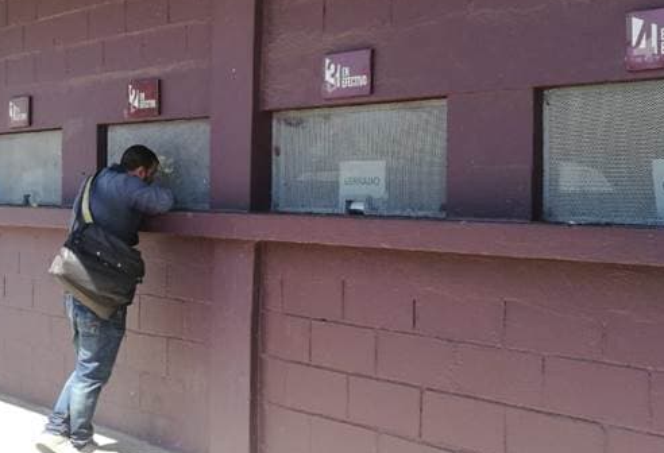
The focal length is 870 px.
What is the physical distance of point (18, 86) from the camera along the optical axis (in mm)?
6320

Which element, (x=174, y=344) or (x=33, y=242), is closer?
(x=174, y=344)

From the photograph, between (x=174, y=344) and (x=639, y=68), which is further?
(x=174, y=344)

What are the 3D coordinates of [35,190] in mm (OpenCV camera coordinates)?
(-2172, -261, 6324)

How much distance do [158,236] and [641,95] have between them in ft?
9.60

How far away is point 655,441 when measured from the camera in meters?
3.14

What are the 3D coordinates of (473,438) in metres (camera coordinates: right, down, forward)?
(0.58, 0.87, 3.65)

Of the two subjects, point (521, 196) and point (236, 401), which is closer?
point (521, 196)

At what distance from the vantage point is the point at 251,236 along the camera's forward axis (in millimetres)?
4354

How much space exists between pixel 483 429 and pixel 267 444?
4.35 ft

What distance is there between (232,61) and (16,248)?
105 inches

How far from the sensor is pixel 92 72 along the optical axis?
18.5 feet

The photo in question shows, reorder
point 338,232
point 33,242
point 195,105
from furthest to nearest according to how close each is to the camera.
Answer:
1. point 33,242
2. point 195,105
3. point 338,232

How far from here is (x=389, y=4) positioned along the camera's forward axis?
13.0ft

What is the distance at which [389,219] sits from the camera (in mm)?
3807

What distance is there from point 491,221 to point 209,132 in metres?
2.00

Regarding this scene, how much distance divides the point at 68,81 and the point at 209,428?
102 inches

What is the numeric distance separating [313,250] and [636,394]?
1.66 m

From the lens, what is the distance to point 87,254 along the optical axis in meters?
4.63

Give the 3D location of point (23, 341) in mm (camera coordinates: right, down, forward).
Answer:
(-2219, 829, 6257)

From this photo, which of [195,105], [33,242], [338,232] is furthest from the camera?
[33,242]

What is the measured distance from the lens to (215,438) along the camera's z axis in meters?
4.68

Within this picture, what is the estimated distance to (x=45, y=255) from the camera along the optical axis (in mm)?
6005
